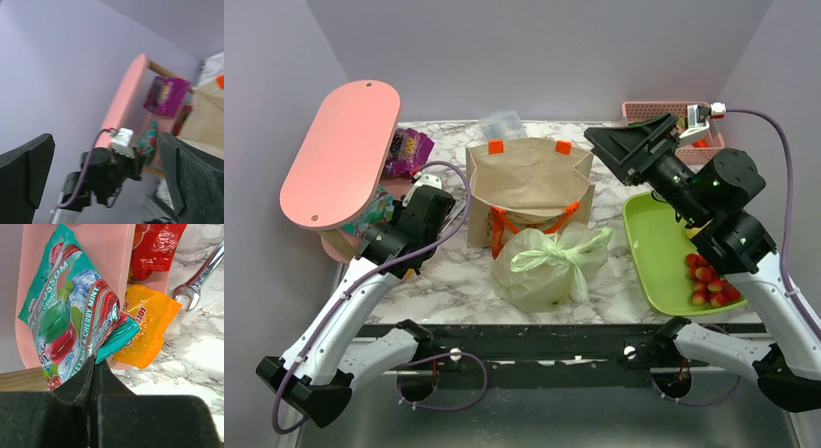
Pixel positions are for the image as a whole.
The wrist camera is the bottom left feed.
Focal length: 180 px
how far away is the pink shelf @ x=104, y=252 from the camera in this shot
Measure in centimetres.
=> The pink shelf @ x=104, y=252 sits about 19.5 centimetres away.
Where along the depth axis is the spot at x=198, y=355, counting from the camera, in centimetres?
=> The spot at x=198, y=355 sits about 32.6 centimetres away.
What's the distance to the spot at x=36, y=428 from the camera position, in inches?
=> That's 1.2 inches.
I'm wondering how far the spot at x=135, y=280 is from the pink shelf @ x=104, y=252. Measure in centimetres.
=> Just about 13.1 centimetres.
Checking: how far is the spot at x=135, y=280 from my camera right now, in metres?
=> 0.316 metres, roughly.
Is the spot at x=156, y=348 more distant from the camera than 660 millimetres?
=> no
